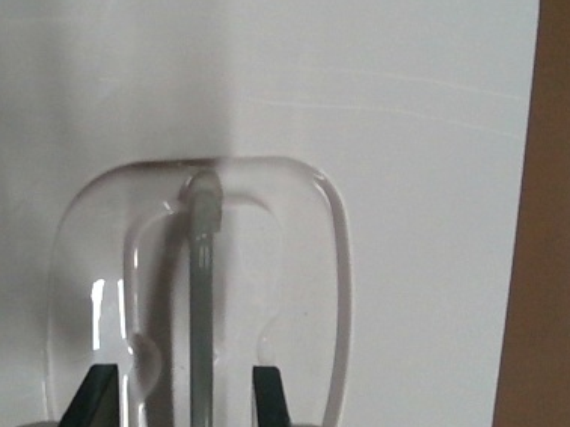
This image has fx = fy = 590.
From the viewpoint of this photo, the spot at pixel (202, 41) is 6.0in away.
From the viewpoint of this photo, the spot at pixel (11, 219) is 5.6in away.
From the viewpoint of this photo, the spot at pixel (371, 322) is 7.9in away.
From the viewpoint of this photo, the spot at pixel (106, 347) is 6.3in away.
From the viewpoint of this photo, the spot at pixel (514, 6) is 8.9in away.
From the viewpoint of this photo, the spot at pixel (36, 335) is 6.0in away.
